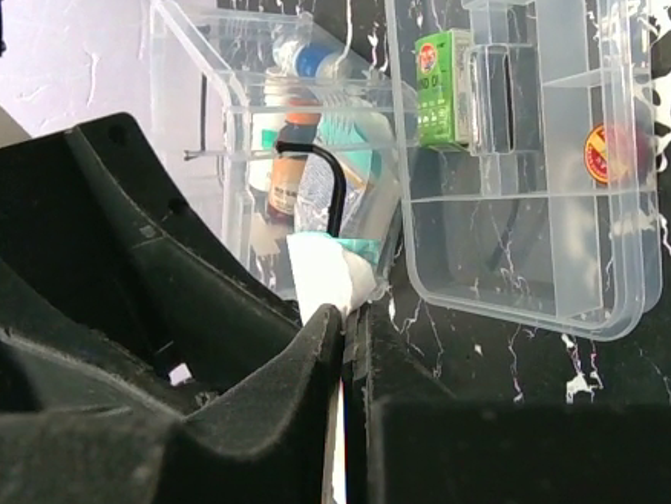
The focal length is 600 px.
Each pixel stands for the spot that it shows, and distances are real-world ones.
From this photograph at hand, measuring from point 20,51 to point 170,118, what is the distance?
299mm

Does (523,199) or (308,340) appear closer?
(308,340)

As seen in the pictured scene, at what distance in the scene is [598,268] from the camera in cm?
25.4

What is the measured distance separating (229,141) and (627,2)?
0.20 m

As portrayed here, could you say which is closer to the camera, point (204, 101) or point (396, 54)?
point (396, 54)

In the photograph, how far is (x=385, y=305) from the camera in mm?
434

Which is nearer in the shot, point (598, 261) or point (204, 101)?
point (598, 261)

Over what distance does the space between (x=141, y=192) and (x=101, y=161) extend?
0.02 m

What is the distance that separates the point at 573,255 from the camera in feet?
0.88

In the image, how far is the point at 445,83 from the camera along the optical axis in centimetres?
30.4

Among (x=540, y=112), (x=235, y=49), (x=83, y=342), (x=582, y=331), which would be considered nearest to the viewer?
(x=83, y=342)

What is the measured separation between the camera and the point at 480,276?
0.33 m

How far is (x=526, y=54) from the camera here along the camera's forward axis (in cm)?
27.7

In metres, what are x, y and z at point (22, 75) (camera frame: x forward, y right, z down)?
(0.689, -0.348, -0.196)

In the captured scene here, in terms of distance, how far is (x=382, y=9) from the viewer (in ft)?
1.28

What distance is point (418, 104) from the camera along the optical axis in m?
0.33

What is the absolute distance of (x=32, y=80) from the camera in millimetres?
694

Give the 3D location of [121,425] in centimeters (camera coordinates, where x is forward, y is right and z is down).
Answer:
(3.4, -1.2, 1.0)

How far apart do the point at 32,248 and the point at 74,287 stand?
16 mm

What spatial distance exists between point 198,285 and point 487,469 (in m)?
0.17

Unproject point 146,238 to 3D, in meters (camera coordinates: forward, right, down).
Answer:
(0.197, -0.060, -0.004)

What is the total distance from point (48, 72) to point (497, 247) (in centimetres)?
59.6

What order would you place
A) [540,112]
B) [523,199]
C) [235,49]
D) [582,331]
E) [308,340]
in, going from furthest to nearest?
1. [235,49]
2. [523,199]
3. [540,112]
4. [582,331]
5. [308,340]
